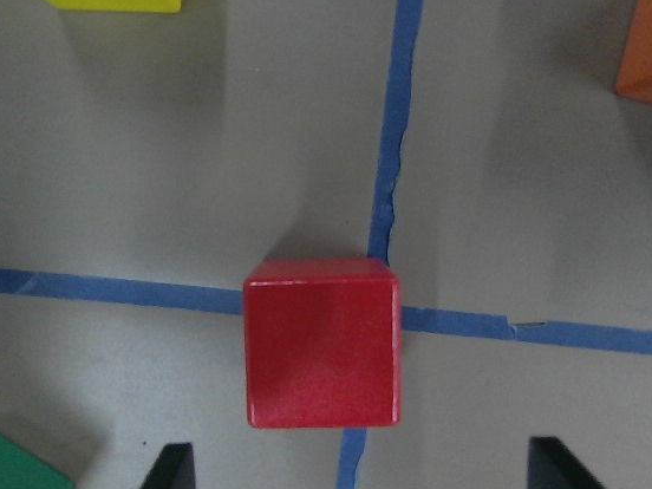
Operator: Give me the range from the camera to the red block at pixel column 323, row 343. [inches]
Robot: 6.8
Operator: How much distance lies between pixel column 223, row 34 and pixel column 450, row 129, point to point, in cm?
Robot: 9.4
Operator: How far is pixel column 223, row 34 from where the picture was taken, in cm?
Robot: 21.0
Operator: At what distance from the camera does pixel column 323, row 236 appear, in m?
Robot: 0.218
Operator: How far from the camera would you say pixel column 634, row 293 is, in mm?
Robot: 223
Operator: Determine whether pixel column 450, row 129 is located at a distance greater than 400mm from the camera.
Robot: no
